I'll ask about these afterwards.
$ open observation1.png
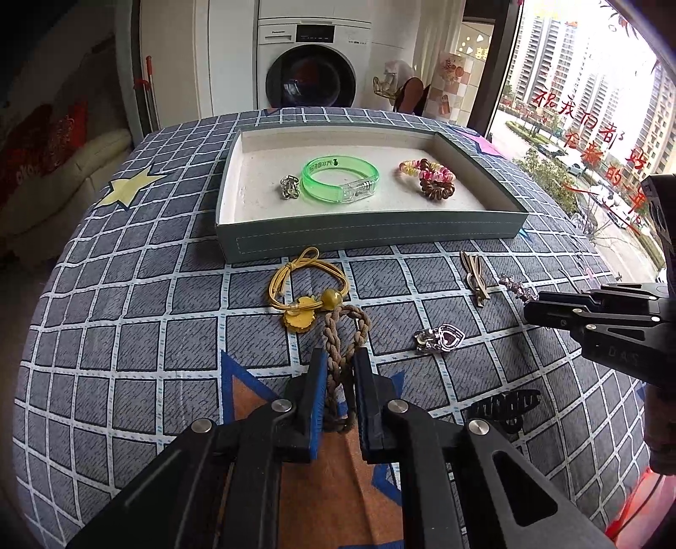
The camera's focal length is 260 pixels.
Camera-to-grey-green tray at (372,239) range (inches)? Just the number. 7.7
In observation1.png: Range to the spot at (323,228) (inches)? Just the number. 6.9
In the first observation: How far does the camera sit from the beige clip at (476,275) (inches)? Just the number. 7.5
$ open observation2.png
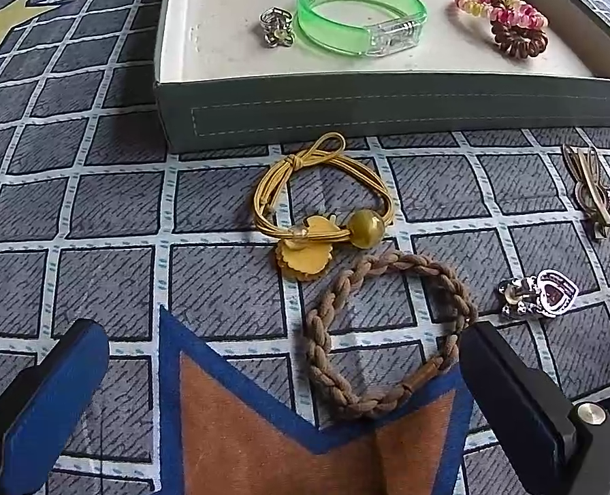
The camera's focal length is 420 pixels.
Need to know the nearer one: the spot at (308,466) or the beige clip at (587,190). spot at (308,466)
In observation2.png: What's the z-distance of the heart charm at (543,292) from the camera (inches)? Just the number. 5.4
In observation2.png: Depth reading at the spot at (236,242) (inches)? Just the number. 5.8
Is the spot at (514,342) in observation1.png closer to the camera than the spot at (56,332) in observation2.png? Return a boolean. false
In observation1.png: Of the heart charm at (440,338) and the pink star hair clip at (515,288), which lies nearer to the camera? heart charm
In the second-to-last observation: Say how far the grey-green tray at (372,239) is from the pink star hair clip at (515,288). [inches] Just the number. 5.2
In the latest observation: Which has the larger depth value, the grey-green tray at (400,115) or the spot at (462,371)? grey-green tray at (400,115)
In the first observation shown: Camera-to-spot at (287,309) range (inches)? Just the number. 6.0
